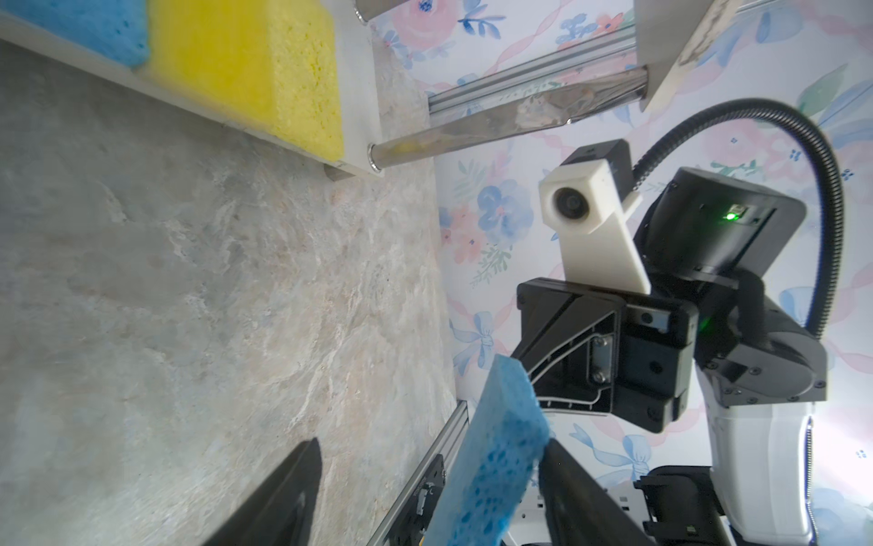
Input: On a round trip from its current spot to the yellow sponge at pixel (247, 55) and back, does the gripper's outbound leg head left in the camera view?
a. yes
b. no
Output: a. yes
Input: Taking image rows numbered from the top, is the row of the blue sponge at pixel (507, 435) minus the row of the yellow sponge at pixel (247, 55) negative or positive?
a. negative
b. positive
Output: b. positive
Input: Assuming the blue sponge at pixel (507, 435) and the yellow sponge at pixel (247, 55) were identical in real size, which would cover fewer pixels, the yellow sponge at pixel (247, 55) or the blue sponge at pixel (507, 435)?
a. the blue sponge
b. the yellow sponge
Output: b. the yellow sponge
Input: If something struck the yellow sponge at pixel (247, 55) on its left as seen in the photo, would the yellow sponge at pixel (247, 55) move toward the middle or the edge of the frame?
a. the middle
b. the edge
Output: a. the middle
